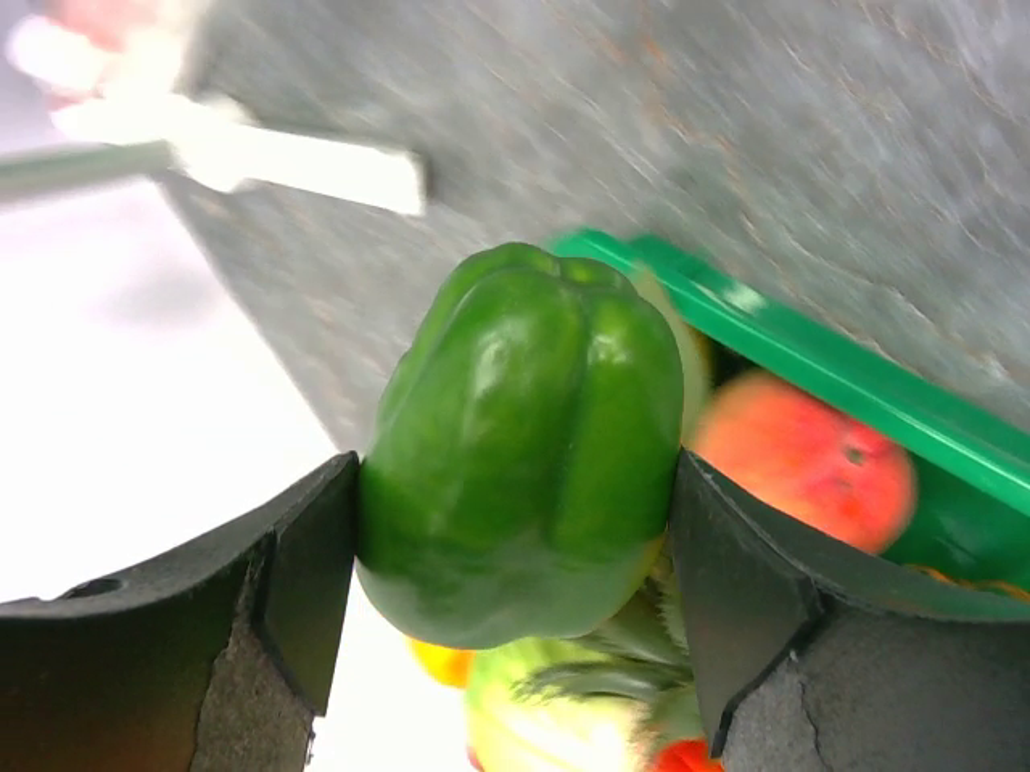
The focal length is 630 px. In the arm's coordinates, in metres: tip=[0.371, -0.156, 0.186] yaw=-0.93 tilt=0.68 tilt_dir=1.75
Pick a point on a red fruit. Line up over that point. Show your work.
Red fruit: pixel (807, 459)
Where the gripper would land: (517, 467)
Gap right in the picture ≈ 0.050 m
Gap up in the picture ≈ -0.046 m
Picture right, in the arm's axes = (cos(yaw), sin(yaw)) = (cos(-0.93), sin(-0.93)) = (0.598, -0.802)
Picture up, in the arm's axes = (-sin(yaw), cos(yaw)) = (0.802, 0.598)
Move = gap right × picture right + gap up × picture up = 0.050 × (0.598, -0.802) + (-0.046) × (0.802, 0.598) = (-0.007, -0.068) m
Goal = tip + move = (0.371, -0.156) + (-0.007, -0.068) = (0.364, -0.224) m
Distance to move = √((-0.007)² + (-0.068)²) = 0.068 m
Lined up already (within 0.02 m)? 0.068 ≥ 0.02, so no
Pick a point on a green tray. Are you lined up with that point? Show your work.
Green tray: pixel (968, 531)
Where the gripper would land: (517, 467)
Gap right in the picture ≈ 0.111 m
Gap up in the picture ≈ -0.105 m
Picture right, in the arm's axes = (cos(yaw), sin(yaw)) = (cos(-0.93), sin(-0.93)) = (0.598, -0.802)
Picture up, in the arm's axes = (-sin(yaw), cos(yaw)) = (0.802, 0.598)
Move = gap right × picture right + gap up × picture up = 0.111 × (0.598, -0.802) + (-0.105) × (0.802, 0.598) = (-0.018, -0.152) m
Goal = tip + move = (0.371, -0.156) + (-0.018, -0.152) = (0.353, -0.308) m
Distance to move = √((-0.018)² + (-0.152)²) = 0.153 m
Lined up (within 0.02 m)? 0.153 ≥ 0.02, so no
